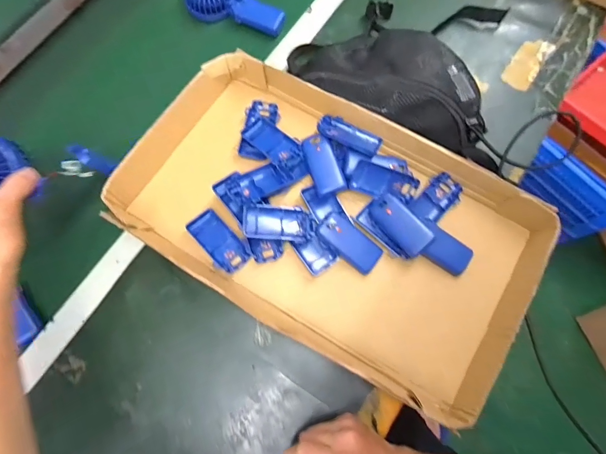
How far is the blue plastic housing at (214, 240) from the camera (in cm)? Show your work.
Edge pixels: (197, 216), (240, 267)
Real span ≈ 9.1 cm
Span in the image = √((240 - 197)² + (267 - 216)²) = 67 px
Focal length ≈ 360 px
Distance from the camera = focal length × real span / span in the image = 360 × 9.1 / 67 = 48.9 cm
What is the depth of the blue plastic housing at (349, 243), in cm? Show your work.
Edge pixels: (322, 219), (374, 266)
Real span ≈ 9.3 cm
Span in the image = √((374 - 322)² + (266 - 219)²) = 70 px
Distance from the camera = focal length × real span / span in the image = 360 × 9.3 / 70 = 47.8 cm
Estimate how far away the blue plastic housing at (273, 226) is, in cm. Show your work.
Edge pixels: (242, 220), (314, 226)
Real span ≈ 9.6 cm
Span in the image = √((314 - 242)² + (226 - 220)²) = 72 px
Distance from the camera = focal length × real span / span in the image = 360 × 9.6 / 72 = 48.0 cm
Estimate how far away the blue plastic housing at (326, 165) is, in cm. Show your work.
Edge pixels: (311, 135), (334, 193)
Real span ≈ 8.9 cm
Span in the image = √((334 - 311)² + (193 - 135)²) = 62 px
Distance from the camera = focal length × real span / span in the image = 360 × 8.9 / 62 = 51.7 cm
